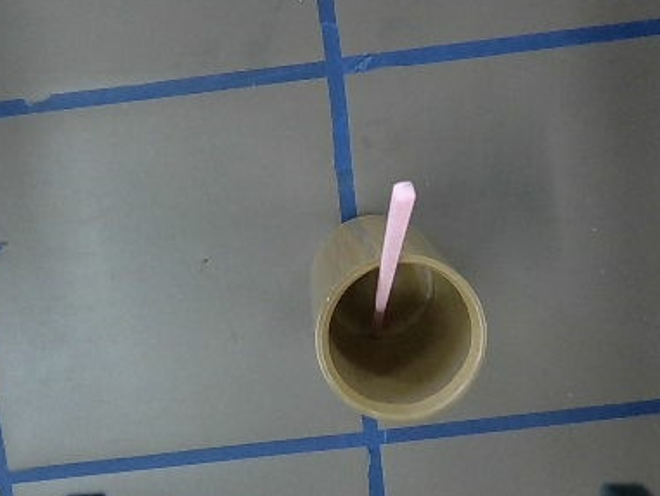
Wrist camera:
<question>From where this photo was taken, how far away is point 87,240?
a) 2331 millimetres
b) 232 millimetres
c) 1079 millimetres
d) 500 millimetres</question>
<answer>d</answer>
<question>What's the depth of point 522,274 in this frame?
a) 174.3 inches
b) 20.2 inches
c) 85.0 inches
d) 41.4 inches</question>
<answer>b</answer>
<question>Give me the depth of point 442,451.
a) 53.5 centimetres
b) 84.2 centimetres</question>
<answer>a</answer>
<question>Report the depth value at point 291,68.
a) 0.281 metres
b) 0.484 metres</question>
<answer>b</answer>
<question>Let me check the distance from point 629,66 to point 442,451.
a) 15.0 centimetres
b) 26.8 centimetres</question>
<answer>b</answer>
